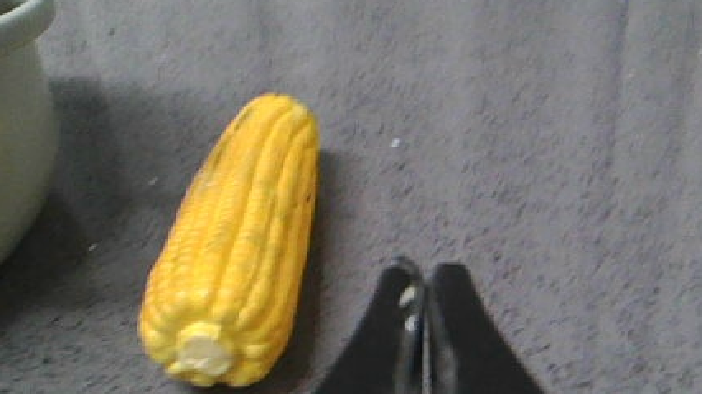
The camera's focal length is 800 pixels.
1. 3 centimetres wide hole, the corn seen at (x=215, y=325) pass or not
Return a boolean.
false
